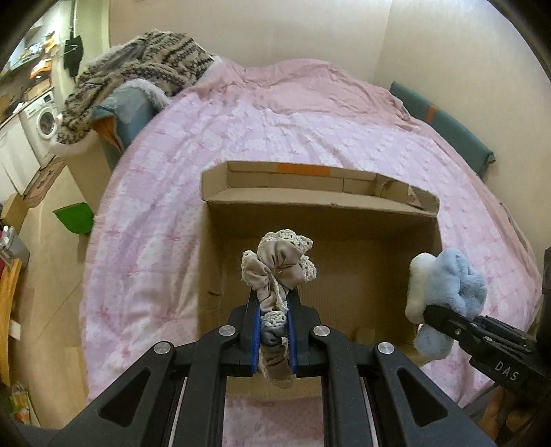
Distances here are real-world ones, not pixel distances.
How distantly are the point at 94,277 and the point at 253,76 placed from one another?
135.7 cm

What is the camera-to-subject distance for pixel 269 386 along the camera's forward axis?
17.1cm

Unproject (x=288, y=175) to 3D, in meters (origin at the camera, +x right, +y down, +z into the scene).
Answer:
(0.027, -0.104, 0.368)

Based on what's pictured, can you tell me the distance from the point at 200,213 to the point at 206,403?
1.130ft

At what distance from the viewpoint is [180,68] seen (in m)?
0.53

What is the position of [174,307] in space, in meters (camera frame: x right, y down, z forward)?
(-0.142, 0.107, 0.270)

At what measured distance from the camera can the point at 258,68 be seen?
1087 millimetres

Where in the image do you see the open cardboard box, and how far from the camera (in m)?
(323, 203), 0.203 m

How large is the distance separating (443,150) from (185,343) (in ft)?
3.80

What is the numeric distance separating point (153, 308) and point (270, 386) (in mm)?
194

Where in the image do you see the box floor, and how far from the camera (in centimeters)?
(361,281), 28.9 centimeters

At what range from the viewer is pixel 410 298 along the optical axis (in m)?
0.15

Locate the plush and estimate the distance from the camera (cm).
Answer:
(447,285), 11.9 cm

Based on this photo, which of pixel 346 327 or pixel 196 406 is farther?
pixel 346 327

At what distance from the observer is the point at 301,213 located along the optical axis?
21.6cm

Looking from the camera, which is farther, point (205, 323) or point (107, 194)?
point (107, 194)

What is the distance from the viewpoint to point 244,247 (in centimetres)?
28.9

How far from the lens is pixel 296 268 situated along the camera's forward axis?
0.11m

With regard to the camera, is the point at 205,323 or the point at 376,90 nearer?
the point at 205,323

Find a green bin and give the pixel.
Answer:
(76,217)

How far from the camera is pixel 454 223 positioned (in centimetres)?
43.3
